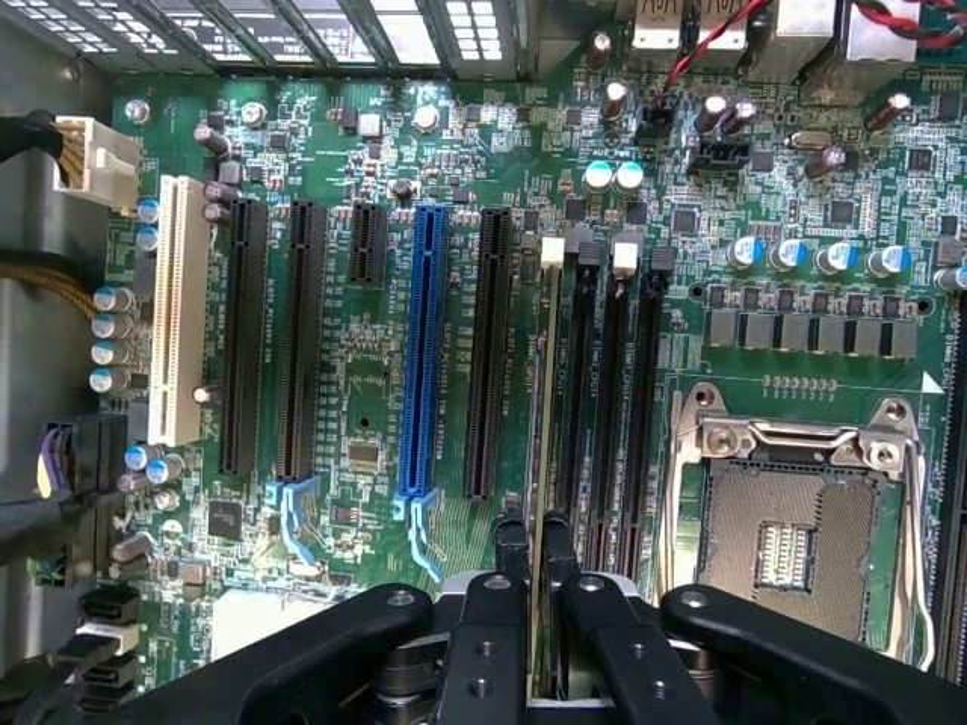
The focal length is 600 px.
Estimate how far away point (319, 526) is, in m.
0.199
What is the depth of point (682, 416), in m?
0.184
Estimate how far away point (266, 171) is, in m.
0.197
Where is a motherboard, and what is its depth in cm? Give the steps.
Location: (417, 310)
Edges: (92, 376), (953, 351)
Size in the image = sqrt((953 - 92)^2 + (376 - 351)^2) = 861 px
Actual size ≈ 27.2 cm
Depth = focal length * actual size / size in the image = 600 * 27.2 / 861 = 19.0 cm
